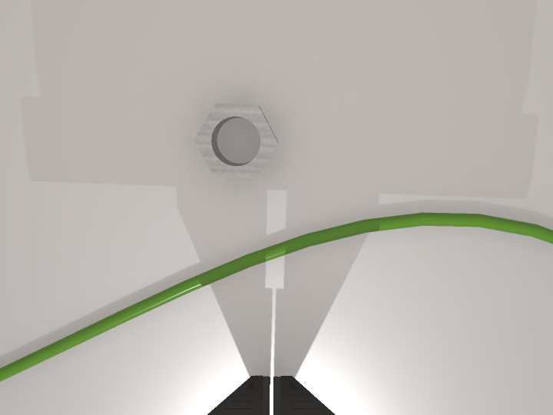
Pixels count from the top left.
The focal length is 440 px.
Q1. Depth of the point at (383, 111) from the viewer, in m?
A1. It's about 0.123 meters away.

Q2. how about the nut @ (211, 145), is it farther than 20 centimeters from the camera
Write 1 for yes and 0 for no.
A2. 0

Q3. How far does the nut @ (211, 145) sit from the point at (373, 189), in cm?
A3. My estimate is 4.8 centimeters.

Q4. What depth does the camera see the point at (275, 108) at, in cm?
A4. The point at (275, 108) sits about 12.3 centimeters away.

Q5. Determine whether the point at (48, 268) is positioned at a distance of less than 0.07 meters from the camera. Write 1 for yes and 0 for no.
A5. 0

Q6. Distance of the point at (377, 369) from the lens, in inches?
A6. It's roughly 5.4 inches from the lens.

